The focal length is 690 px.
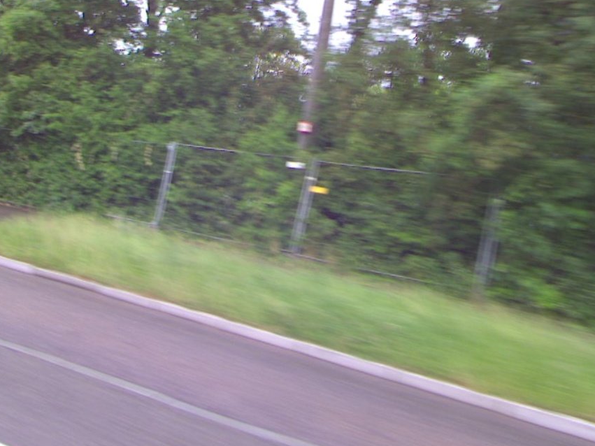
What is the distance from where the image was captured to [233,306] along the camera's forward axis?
25.8 feet

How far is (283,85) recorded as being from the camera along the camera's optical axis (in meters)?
15.4

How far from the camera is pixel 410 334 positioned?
23.5 ft

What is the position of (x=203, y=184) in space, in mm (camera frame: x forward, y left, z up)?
(15908, 2213, 863)

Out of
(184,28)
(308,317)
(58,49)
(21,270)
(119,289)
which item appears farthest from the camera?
(58,49)

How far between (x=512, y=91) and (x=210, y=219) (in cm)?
662

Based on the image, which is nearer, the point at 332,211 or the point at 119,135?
the point at 332,211

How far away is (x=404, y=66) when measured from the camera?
13.8m

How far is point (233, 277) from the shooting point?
27.9 ft

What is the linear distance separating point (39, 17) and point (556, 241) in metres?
12.5

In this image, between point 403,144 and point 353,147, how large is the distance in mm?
1615

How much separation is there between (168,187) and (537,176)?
781cm

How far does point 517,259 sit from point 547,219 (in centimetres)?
84

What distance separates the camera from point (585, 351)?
7058 millimetres

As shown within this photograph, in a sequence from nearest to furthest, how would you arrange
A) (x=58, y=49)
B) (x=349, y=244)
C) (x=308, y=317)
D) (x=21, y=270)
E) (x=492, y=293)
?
(x=308, y=317), (x=21, y=270), (x=492, y=293), (x=349, y=244), (x=58, y=49)

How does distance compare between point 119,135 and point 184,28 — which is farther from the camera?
point 119,135

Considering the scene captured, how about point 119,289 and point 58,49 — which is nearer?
point 119,289

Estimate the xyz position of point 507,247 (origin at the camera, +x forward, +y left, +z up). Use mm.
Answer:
(10931, -3155, -349)

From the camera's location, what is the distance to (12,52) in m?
15.9

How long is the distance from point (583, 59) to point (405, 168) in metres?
4.10

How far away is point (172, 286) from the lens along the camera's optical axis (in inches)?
335

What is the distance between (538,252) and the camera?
35.7 feet

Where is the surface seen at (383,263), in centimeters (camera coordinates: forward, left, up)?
(1249, -148, -67)
